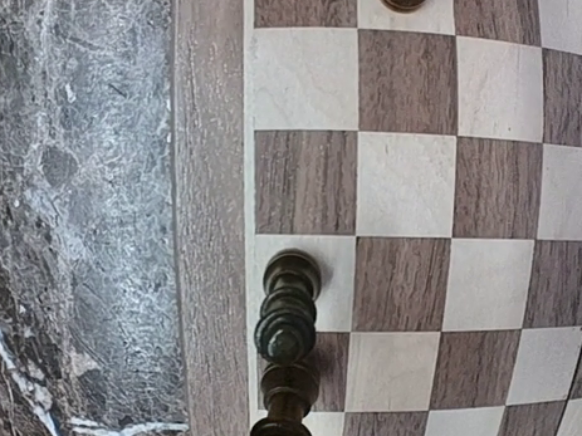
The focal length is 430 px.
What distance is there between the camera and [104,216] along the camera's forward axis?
15.4 centimetres

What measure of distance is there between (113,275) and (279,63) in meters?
0.101

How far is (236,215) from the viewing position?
0.127 meters

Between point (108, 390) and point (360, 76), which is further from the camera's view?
point (108, 390)

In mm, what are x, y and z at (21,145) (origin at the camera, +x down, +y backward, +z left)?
(-31, -150, 109)

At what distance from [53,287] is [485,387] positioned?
173 mm

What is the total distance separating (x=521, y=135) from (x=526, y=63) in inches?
0.90

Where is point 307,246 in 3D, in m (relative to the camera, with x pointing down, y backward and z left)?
(0.009, -0.127, -0.005)

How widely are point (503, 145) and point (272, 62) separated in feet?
0.240

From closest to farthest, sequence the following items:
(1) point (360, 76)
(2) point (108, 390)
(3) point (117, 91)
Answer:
1. (1) point (360, 76)
2. (3) point (117, 91)
3. (2) point (108, 390)

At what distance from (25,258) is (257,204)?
0.357ft

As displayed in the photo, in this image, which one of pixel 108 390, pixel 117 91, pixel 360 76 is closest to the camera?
pixel 360 76

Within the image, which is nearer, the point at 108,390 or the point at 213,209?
the point at 213,209

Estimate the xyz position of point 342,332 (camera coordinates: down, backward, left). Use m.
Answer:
(0.036, -0.131, -0.016)

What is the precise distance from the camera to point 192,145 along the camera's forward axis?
4.90 inches

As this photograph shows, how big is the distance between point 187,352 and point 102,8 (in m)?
0.131

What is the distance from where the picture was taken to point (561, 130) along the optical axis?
11.7 centimetres

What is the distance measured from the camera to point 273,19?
0.117m

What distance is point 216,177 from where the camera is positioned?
0.412 feet

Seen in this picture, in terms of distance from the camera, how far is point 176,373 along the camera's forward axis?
163mm

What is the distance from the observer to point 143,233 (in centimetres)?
15.4

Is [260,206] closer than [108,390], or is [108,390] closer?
[260,206]

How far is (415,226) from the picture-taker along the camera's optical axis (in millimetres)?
125
